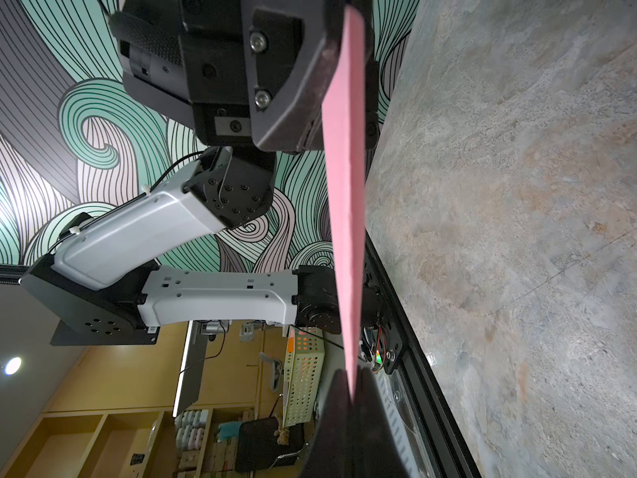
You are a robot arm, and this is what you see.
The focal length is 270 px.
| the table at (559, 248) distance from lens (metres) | 0.179 |
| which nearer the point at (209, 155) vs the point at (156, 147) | point at (209, 155) |
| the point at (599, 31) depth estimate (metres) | 0.165 |
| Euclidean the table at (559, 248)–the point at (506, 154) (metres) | 0.101 |
